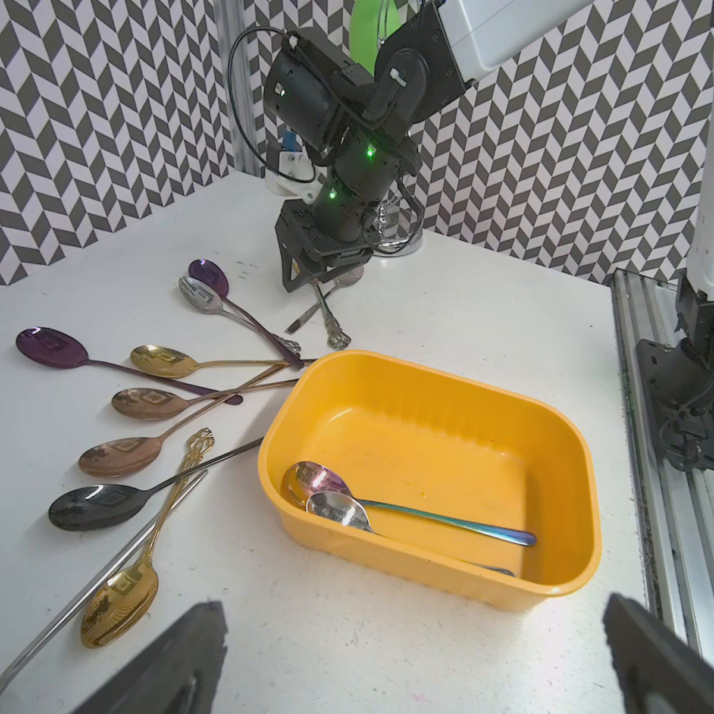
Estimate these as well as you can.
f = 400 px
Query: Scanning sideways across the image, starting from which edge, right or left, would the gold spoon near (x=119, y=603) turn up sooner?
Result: Left.
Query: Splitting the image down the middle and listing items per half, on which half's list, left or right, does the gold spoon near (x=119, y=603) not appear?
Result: Right.
